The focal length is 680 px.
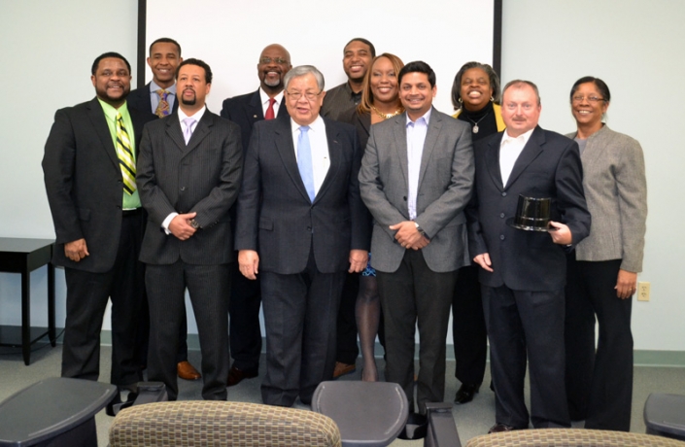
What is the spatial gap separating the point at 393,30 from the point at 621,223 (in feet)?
6.78

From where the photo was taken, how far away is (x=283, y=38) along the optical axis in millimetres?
4508

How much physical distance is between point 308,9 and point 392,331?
230 cm

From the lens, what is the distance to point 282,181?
332cm

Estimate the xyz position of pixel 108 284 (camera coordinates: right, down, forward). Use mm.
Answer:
(-1223, 317, 3561)

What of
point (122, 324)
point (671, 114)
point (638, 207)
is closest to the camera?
point (638, 207)

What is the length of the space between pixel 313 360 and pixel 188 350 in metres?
1.52

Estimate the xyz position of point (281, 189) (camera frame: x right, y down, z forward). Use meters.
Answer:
(-0.30, -0.17, 3.33)

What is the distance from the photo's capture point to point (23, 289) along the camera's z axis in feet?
14.0

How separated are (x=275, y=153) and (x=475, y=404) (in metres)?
1.77

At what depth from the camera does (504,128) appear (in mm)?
3457

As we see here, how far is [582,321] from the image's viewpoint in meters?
3.35

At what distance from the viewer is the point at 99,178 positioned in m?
3.47

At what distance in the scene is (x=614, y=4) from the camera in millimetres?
4402

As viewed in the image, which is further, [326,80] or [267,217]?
[326,80]

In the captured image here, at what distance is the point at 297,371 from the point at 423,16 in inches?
95.6

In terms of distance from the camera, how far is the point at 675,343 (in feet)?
15.0

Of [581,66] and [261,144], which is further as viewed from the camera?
[581,66]

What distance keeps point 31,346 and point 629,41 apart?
14.6ft

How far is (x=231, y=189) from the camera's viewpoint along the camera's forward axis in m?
3.34

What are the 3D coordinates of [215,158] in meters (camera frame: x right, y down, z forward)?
(-0.63, -0.32, 3.37)

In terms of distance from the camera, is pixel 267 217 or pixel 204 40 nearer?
pixel 267 217

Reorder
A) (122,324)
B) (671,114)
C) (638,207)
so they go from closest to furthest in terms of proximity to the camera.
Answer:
1. (638,207)
2. (122,324)
3. (671,114)
